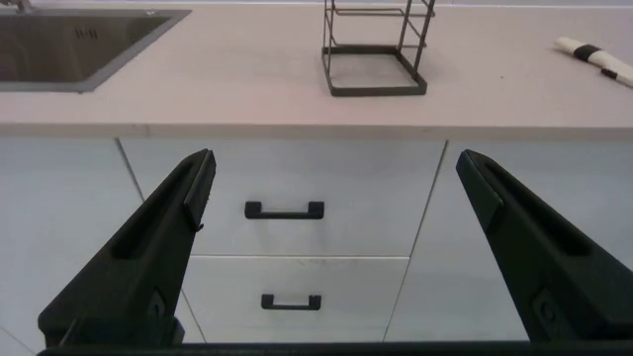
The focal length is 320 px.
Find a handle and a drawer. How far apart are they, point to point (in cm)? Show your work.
Handle: at (269, 306), depth ≈ 54.5 cm
Drawer: at (352, 285), depth ≈ 53.1 cm
Gap in the image plane ≈ 14.4 cm
Depth gap = 54.5 - 53.1 = 1.4 cm
Straight-line distance = √(gap in the image plane² + depth gap²) = √(14.4² + 1.4²) = 14.5 cm
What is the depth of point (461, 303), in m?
0.565
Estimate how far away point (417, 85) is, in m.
0.368
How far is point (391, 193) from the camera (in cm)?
40.2
